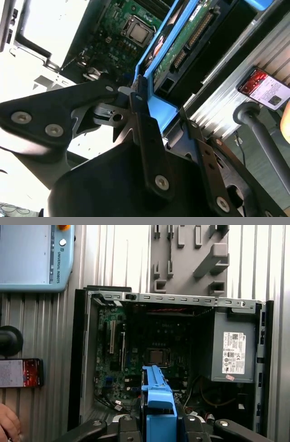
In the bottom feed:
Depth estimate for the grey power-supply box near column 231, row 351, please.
13.1in.
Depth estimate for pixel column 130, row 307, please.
18.3in.
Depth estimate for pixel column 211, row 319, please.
13.6in.
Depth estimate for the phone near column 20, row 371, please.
18.7in.
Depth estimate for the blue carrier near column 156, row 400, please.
4.9in.
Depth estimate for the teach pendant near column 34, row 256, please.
18.1in.
